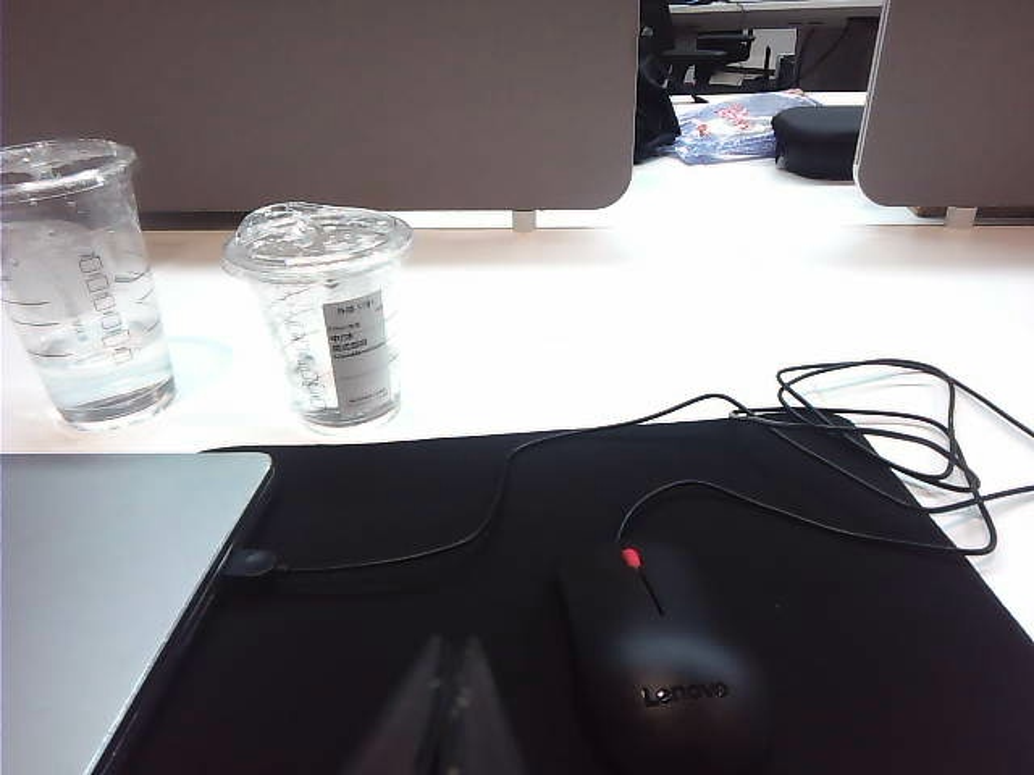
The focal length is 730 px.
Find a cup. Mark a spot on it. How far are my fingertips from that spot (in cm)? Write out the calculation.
Where the fingertips would meet: at (457, 671), depth ≈ 9.6 cm
Cup: at (81, 305), depth ≈ 38.4 cm
Ahead = object depth - fingertip depth = 38.4 - 9.6 = 28.8 cm
Right of the fingertips ≈ -22.2 cm
Down from the fingertips ≈ -7.8 cm
Straight-line distance = sqrt(ahead^2 + right^2 + down^2) = sqrt(28.8^2 + (-22.2)^2 + (-7.8)^2) = 37.2 cm
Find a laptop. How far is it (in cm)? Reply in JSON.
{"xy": [117, 540], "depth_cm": 30.5}
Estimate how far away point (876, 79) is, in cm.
62.1
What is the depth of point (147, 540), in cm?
30.5
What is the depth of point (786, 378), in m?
0.45
